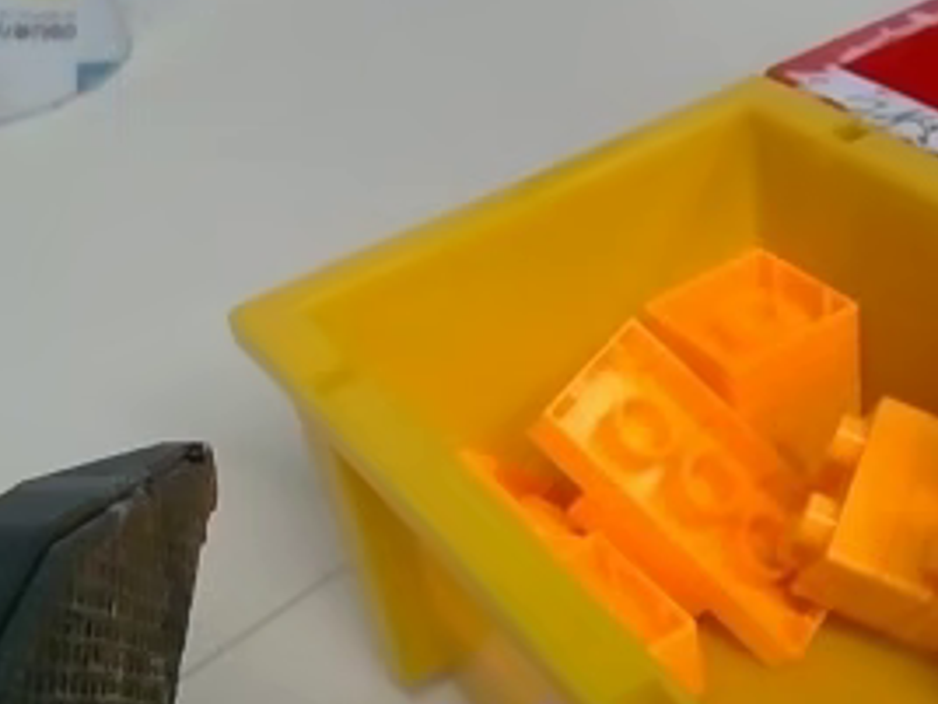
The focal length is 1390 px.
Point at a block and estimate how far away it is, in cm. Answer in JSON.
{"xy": [687, 492], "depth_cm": 24.9}
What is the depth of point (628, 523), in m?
0.248
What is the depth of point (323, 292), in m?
0.245
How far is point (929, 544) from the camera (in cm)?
22.3
